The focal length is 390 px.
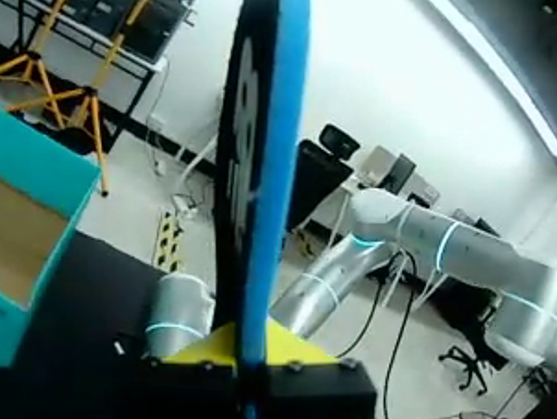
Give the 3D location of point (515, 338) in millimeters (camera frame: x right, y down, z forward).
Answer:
(385, 212, 520)

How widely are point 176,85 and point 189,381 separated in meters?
3.384

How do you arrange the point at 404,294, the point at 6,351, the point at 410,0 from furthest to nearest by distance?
the point at 404,294 → the point at 410,0 → the point at 6,351

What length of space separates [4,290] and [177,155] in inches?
121.47

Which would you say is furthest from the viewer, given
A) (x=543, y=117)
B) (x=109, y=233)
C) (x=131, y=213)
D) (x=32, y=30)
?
(x=543, y=117)

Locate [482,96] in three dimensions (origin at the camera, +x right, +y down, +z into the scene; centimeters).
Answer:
(228.7, -120.1, 376.7)

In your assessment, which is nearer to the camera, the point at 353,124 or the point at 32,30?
the point at 32,30

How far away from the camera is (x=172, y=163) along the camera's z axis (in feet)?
11.183

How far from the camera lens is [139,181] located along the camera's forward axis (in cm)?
279.9

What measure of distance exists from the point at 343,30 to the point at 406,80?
2.708ft

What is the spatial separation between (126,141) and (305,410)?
11.279ft

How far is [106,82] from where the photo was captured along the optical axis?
3029 millimetres

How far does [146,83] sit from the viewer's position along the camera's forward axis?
2.964m

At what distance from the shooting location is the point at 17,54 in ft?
8.438

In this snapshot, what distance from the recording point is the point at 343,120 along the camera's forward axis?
11.891 ft

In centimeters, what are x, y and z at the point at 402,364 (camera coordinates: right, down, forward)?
(110.3, 135.7, 309.8)

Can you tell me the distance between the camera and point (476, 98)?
3.766 m

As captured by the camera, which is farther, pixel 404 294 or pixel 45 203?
pixel 404 294

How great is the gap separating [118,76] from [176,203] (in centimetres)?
127.2

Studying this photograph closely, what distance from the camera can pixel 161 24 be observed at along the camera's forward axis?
2.540 m

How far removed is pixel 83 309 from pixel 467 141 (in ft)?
14.181

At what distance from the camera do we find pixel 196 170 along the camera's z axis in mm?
3567

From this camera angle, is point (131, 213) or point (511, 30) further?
point (511, 30)
